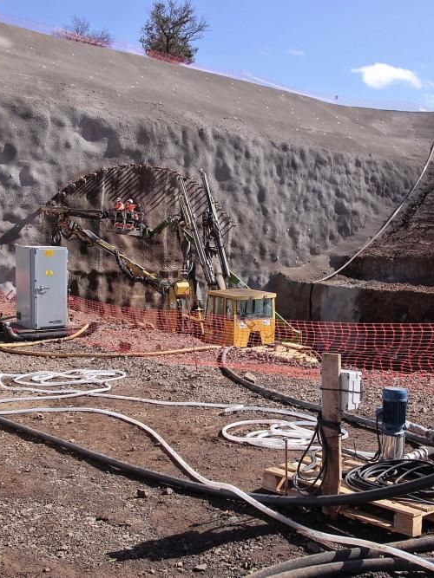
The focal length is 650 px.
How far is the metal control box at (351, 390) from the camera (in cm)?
475.0
